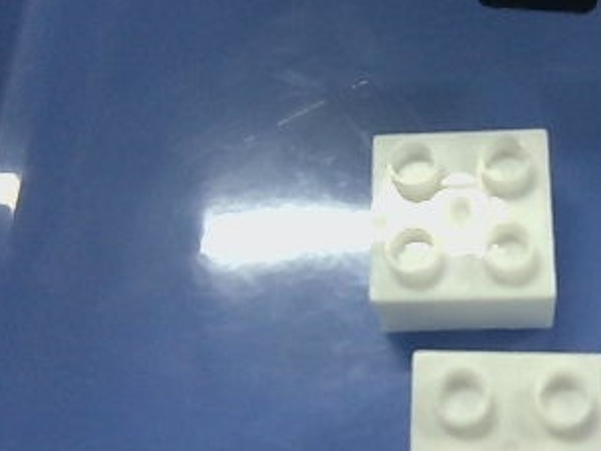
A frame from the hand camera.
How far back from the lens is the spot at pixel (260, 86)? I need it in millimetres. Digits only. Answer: 199
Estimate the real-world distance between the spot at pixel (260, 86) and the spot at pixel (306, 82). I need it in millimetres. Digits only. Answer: 10
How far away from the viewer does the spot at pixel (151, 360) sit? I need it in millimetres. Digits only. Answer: 180
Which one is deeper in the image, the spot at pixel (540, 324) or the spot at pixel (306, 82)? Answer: spot at pixel (306, 82)
